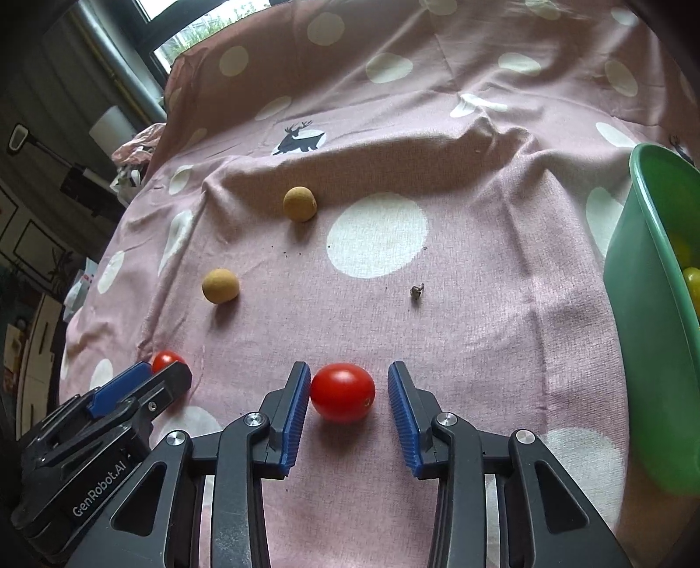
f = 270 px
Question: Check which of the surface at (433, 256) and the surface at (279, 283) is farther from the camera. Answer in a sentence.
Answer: I'd go with the surface at (279, 283).

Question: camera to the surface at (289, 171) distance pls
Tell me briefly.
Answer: 7.5 inches, roughly.

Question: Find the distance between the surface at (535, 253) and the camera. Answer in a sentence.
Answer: The surface at (535, 253) sits about 4.5 inches away.

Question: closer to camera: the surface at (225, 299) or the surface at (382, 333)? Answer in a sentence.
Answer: The surface at (382, 333) is in front.

